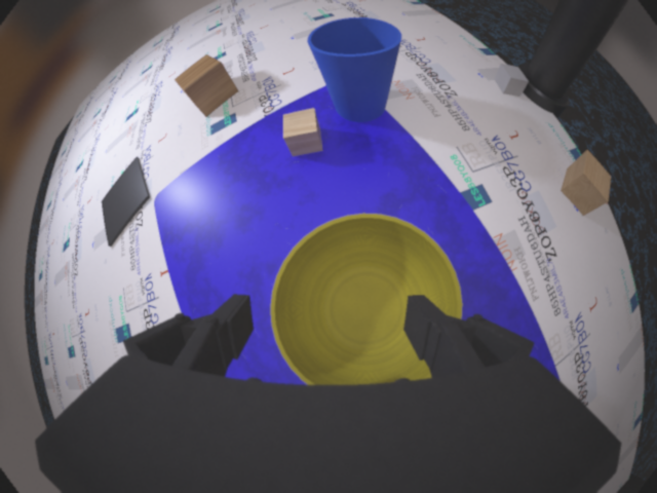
Between the cup located at (360, 73) and the tile located at (124, 200), the one that lies farther from the camera is the tile.
The camera's distance to the cube located at (586, 184) comes out to 14cm.
The segment joining the cup located at (360, 73) and the cube located at (586, 184) has a length of 24cm.
Relative to the camera, pixel (502, 127) sits at a depth of 20cm.
